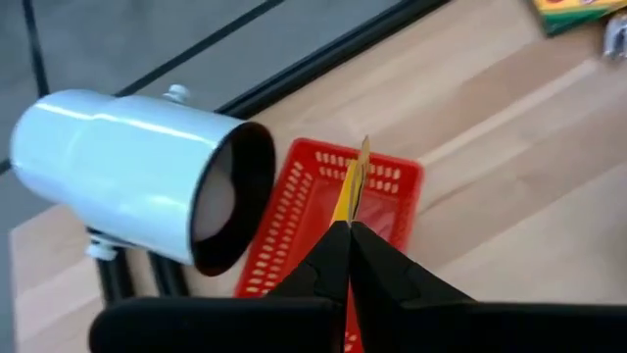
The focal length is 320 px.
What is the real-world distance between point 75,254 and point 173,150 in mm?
273

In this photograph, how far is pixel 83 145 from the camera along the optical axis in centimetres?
19.3

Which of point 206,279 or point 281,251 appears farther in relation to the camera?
point 206,279

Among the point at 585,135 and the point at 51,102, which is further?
the point at 585,135

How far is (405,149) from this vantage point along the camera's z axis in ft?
1.044

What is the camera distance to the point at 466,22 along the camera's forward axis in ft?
1.171

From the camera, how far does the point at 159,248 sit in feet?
0.624

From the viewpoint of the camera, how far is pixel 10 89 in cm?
187.6

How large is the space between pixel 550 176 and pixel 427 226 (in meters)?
0.118

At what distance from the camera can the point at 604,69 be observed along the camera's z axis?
0.305 meters

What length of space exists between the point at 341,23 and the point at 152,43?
1.061m

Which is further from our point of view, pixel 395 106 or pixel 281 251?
pixel 395 106

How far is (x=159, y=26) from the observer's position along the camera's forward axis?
1.792 m

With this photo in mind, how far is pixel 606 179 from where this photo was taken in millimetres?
270

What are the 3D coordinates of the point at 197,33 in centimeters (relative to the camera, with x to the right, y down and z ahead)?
(-64.6, -79.1, 170.8)

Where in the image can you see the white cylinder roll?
[127,176]

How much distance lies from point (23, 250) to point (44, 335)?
4.37 inches

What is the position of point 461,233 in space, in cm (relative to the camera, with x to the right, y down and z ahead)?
(12.9, 4.8, 28.0)

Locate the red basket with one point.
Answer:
[323,221]
